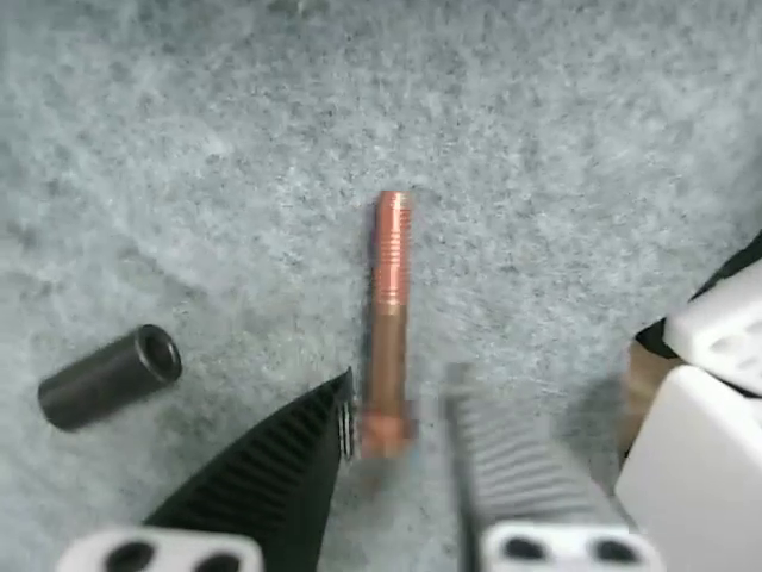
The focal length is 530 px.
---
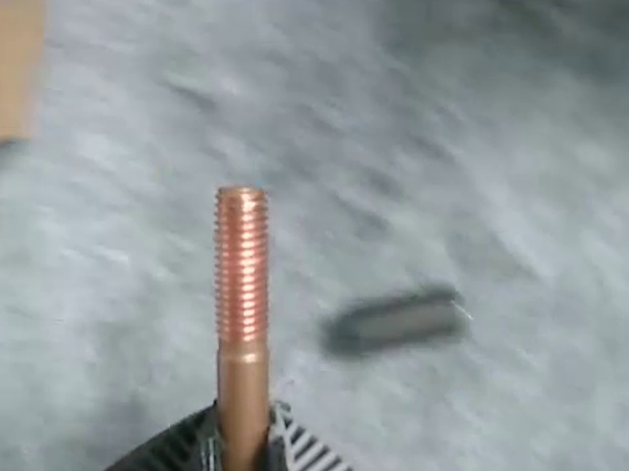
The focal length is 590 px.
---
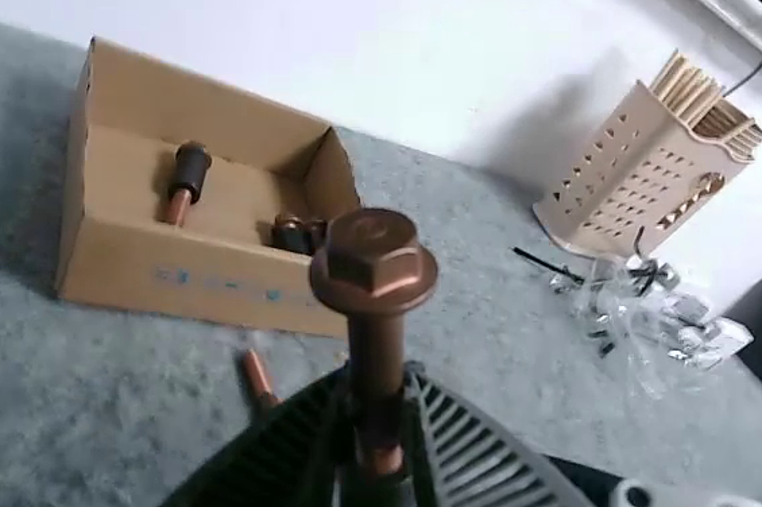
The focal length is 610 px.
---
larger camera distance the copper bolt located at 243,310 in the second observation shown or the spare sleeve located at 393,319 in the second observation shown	spare sleeve
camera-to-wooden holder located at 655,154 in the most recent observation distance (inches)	21.4
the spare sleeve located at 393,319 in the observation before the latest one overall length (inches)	1.9
